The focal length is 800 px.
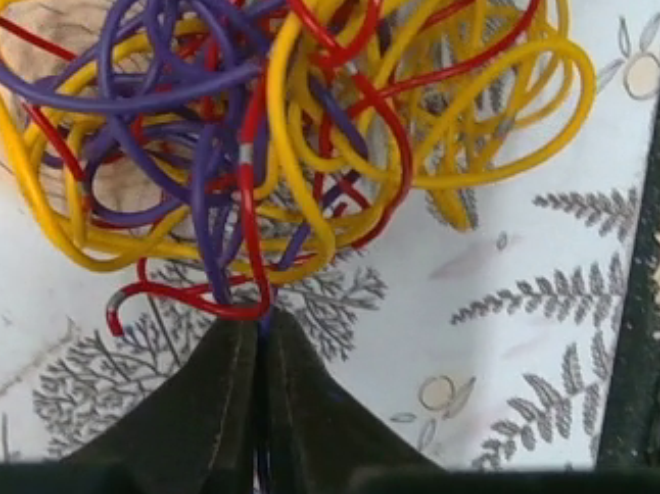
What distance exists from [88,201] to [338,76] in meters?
0.046

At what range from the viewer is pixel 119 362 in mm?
148

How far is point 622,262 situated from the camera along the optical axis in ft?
0.544

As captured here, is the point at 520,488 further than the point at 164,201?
No

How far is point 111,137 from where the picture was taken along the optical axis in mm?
122

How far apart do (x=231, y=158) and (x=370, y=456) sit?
0.052 meters

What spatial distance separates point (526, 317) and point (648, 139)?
4.2 cm

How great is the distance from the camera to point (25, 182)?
0.121m

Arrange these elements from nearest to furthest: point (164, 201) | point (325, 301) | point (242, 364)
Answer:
point (242, 364), point (164, 201), point (325, 301)

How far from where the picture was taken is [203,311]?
14.0 centimetres

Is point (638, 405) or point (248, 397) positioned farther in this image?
point (638, 405)

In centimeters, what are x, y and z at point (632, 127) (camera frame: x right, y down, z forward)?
(5.8, -2.3, 15.8)

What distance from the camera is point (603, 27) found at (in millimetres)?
151

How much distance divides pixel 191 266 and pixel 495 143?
0.060m

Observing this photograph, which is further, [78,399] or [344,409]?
[78,399]

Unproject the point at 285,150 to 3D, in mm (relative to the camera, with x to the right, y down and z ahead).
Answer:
(-6, -13, 104)

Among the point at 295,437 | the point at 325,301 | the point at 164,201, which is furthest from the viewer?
the point at 325,301

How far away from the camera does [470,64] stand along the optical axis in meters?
0.126

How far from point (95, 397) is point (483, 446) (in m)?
0.080

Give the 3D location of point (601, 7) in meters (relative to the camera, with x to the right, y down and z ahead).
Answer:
(0.050, -0.044, 0.150)

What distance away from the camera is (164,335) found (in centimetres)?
14.8

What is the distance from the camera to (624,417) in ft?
0.628
